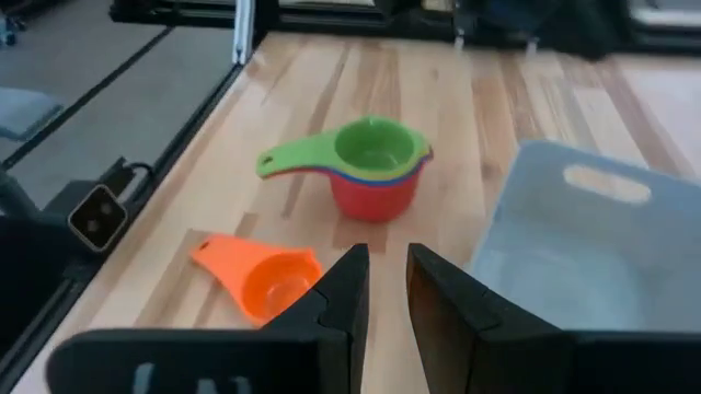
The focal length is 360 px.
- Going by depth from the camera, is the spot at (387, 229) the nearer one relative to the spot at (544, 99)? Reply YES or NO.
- YES
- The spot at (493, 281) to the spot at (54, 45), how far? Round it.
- 312 centimetres
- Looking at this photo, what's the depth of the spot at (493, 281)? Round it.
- 28 centimetres
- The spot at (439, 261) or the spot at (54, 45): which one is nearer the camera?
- The spot at (439, 261)
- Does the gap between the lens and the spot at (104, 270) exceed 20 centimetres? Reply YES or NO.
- YES
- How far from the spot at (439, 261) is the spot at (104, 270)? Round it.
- 31 centimetres
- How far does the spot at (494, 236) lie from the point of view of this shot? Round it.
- 31 centimetres
